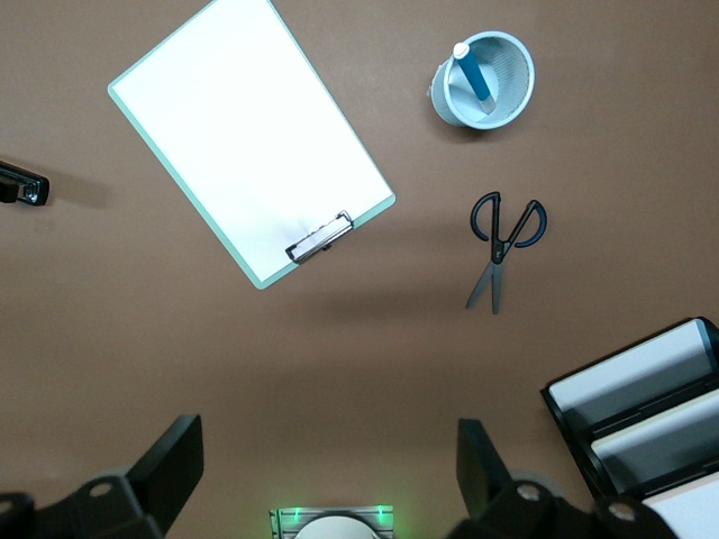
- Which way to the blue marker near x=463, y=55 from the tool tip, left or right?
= right
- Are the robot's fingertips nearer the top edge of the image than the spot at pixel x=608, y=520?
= yes
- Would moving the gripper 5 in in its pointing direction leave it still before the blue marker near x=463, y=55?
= yes
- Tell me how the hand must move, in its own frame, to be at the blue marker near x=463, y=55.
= right: 4.2 in, up: 9.1 in, forward: 10.5 in
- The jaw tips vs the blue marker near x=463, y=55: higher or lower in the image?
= lower
